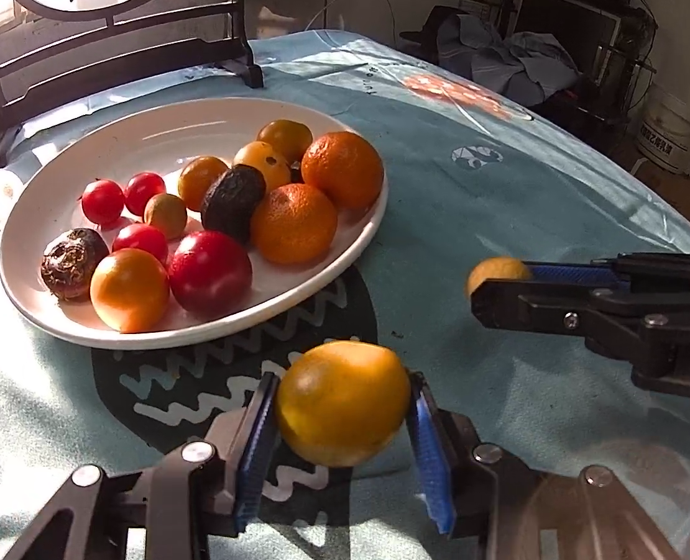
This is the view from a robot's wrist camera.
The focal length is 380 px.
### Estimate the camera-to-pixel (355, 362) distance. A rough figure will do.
about 11 cm

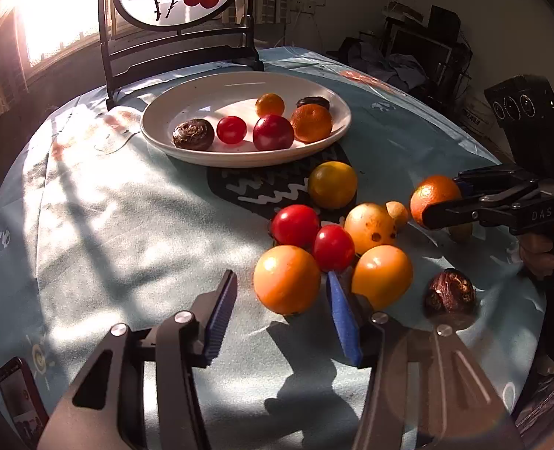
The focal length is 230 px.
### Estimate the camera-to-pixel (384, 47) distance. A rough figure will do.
about 111 cm

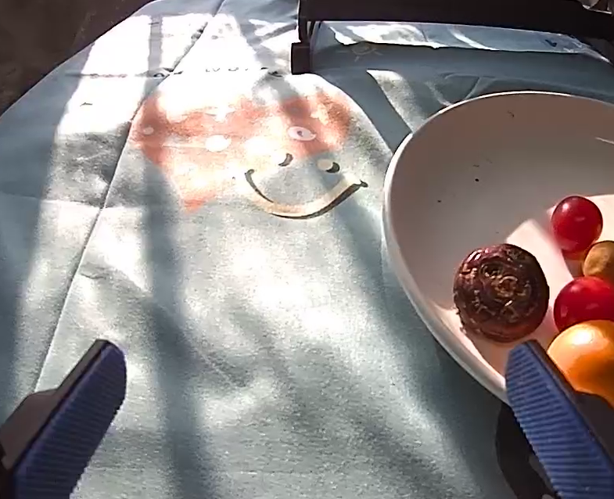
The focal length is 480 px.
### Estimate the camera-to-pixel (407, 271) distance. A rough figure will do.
about 19 cm

